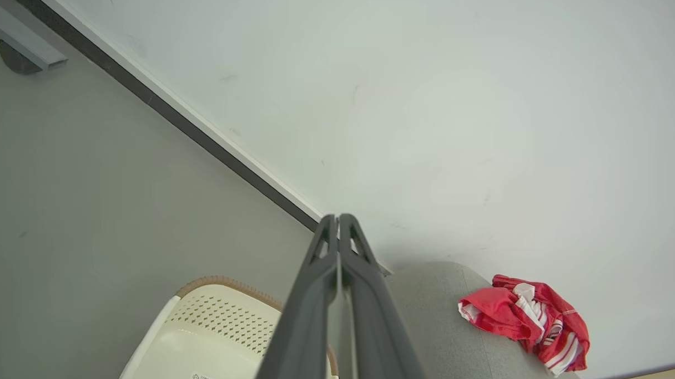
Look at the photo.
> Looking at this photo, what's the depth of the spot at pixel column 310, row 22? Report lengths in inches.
It's 19.8 inches away.
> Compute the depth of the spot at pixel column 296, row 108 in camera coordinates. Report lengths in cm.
Depth: 60.3 centimetres.
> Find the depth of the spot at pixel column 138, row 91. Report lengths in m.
That's 0.606 metres.
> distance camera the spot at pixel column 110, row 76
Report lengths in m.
0.586 metres from the camera.
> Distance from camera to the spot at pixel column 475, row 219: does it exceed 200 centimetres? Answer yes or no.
No
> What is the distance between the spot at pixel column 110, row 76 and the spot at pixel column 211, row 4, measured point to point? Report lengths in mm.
Best guess: 301 millimetres.
